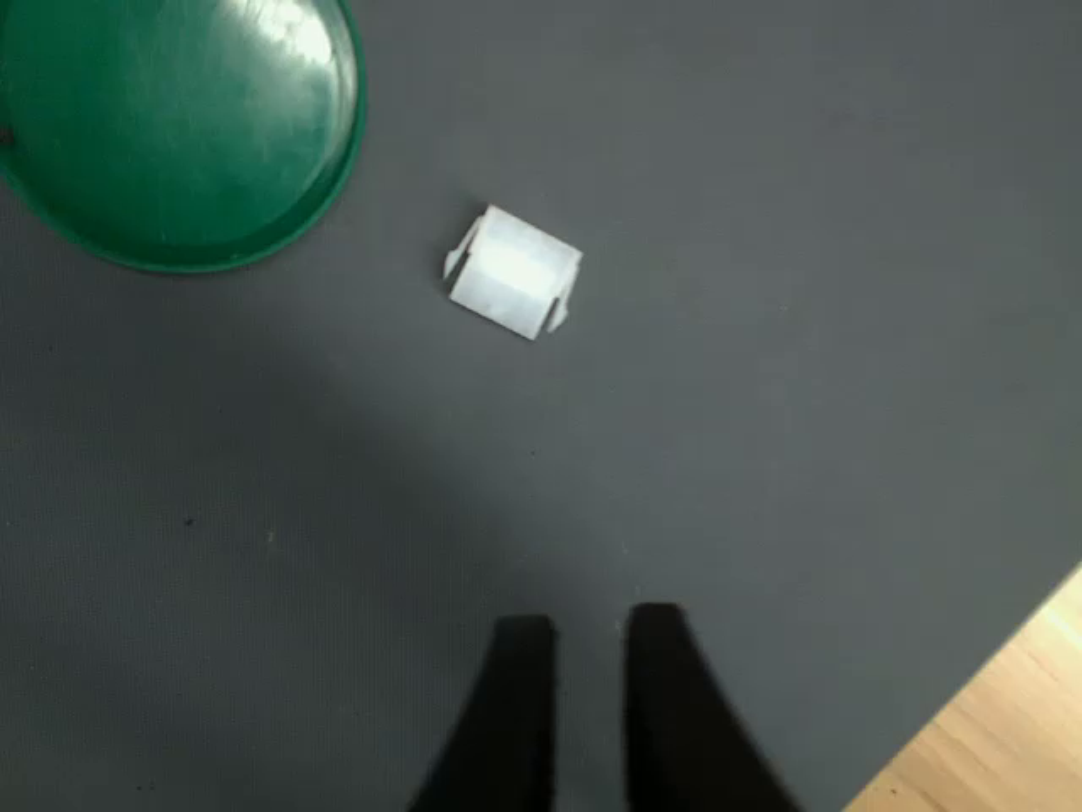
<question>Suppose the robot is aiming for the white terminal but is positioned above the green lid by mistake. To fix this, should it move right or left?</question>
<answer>right</answer>
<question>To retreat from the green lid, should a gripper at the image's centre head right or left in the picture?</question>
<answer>right</answer>
